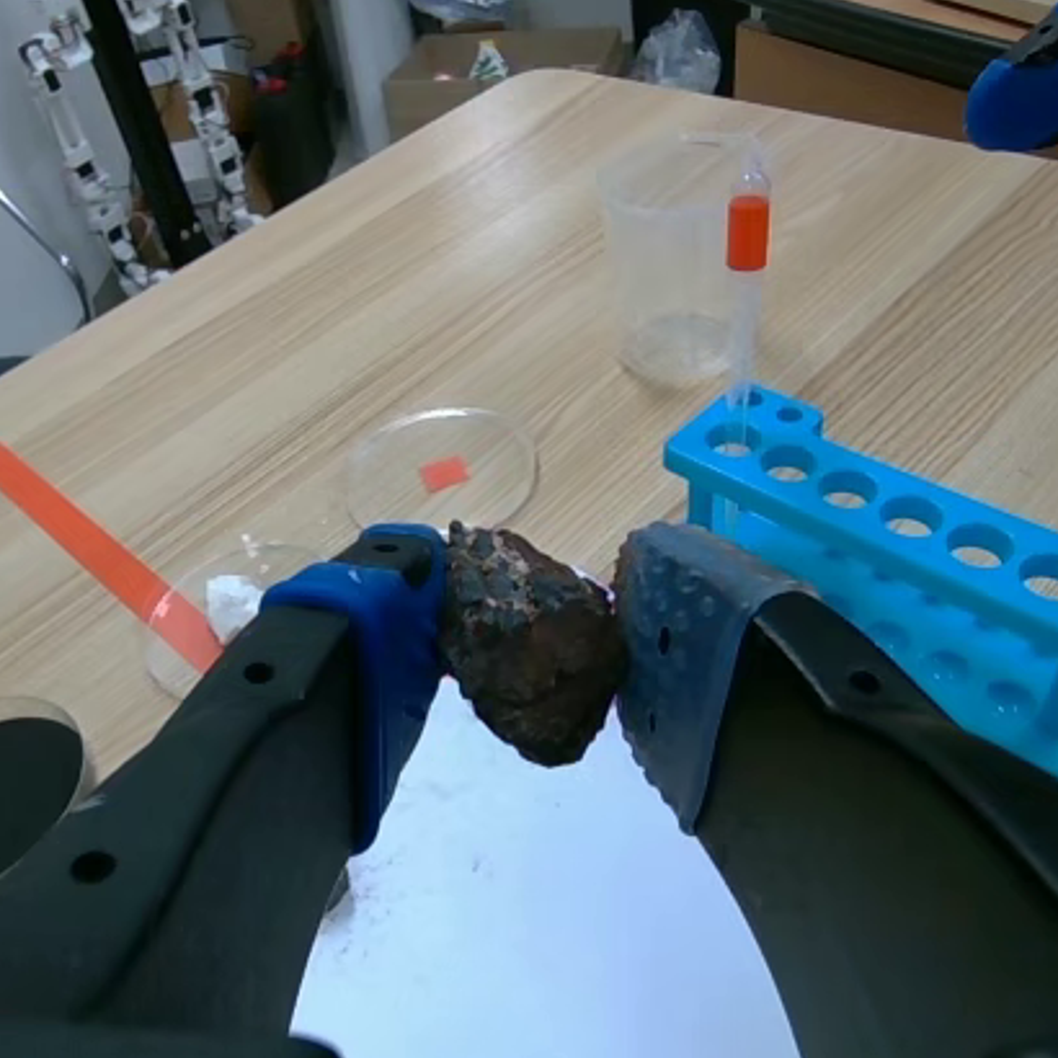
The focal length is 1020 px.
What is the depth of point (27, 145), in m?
1.819
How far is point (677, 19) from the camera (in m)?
2.137
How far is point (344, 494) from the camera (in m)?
0.489
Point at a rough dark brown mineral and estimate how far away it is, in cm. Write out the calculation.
Pixel: (527, 646)
Endpoints: (446, 599), (610, 701)
Size in pixels = sqrt((610 - 446)**2 + (701 - 599)**2) = 193 px
Physical size ~ 2.8 cm
Depth = focal length * physical size / size in pixels = 1020 * 2.8 / 193 = 14.8 cm
